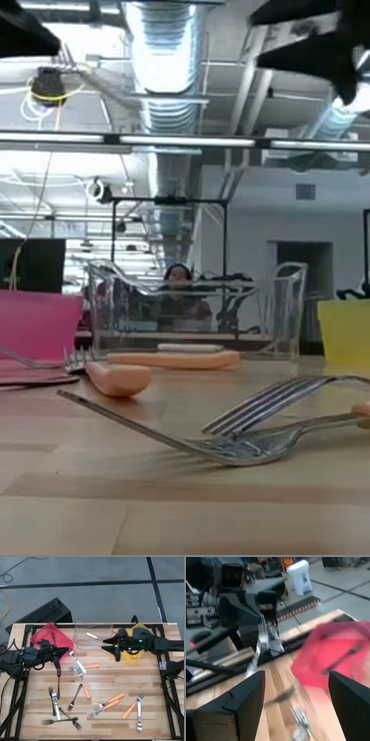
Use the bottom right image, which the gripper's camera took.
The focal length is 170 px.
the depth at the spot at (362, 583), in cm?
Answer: 300.5 cm
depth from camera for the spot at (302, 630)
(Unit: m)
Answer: 0.750 m
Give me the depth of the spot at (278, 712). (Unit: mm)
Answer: 451 mm
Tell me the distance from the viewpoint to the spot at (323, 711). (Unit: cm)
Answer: 40.6 cm
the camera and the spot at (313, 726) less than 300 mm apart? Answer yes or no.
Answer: no
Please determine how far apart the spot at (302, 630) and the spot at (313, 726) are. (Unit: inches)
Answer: 17.9 in
